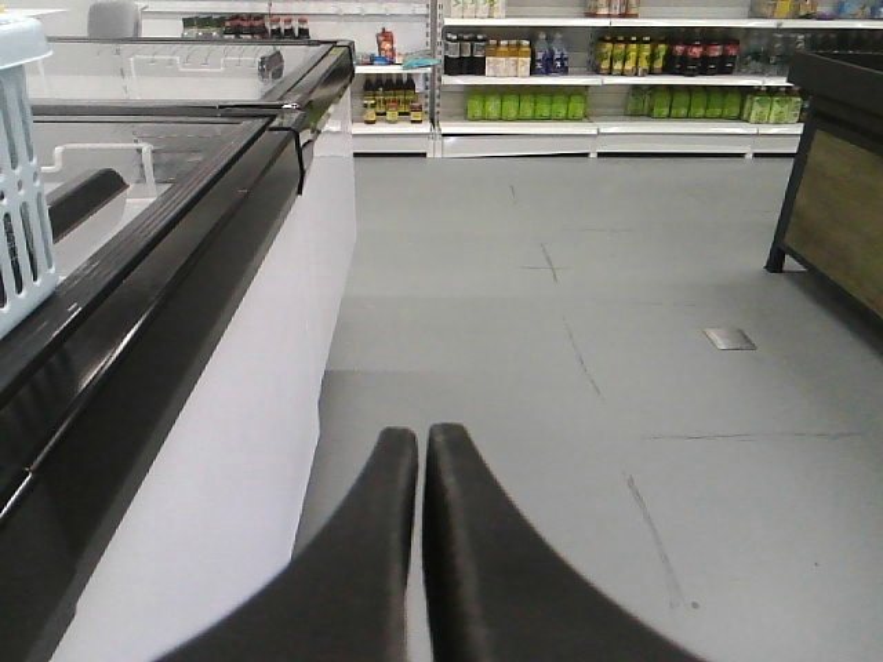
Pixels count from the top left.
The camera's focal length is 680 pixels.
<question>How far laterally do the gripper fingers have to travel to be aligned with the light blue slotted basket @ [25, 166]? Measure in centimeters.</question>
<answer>Left 20.8 centimeters.</answer>
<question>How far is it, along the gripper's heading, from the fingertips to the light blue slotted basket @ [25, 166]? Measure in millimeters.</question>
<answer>267 millimeters.</answer>
